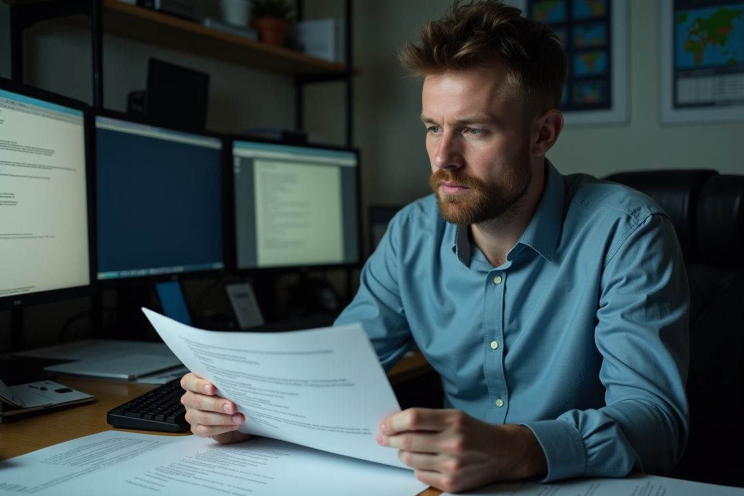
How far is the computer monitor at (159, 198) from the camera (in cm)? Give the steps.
Edge pixels: (127, 120), (127, 279)
Actual size ≈ 35.5 cm
Size in pixels = 279 − 120 = 159 px
Focal length ≈ 710 px
Depth = focal length × actual size ÷ size in pixels = 710 × 35.5 ÷ 159 = 158.5 cm
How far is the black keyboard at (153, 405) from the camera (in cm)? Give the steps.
Edge pixels: (107, 412), (186, 412)
Actual size ≈ 10.9 cm
Size in pixels = 186 − 107 = 79 px
Depth = focal length × actual size ÷ size in pixels = 710 × 10.9 ÷ 79 = 98.0 cm
